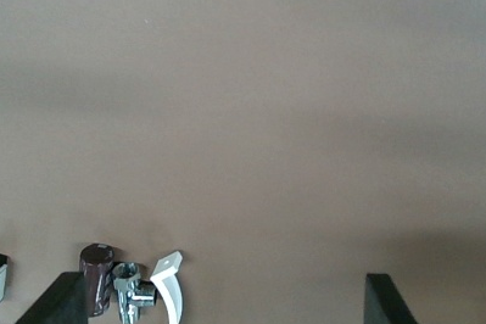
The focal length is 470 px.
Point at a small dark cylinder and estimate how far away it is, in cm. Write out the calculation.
Pixel: (99, 278)
Edges: (97, 244), (97, 316)
Size in pixels = 316 - 244 = 72 px
Actual size ≈ 6.6 cm
Depth = focal length * actual size / size in pixels = 470 * 6.6 / 72 = 43.1 cm
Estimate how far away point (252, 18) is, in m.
0.36
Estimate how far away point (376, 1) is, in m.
0.35
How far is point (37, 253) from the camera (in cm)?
43.9
